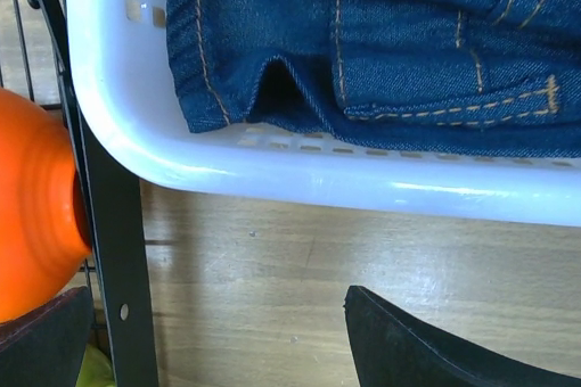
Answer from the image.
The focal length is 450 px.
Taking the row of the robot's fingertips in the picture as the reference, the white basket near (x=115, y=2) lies above it.
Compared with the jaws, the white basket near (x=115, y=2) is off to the left.
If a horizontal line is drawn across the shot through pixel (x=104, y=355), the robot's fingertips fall above it.
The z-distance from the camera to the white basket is 14 centimetres.
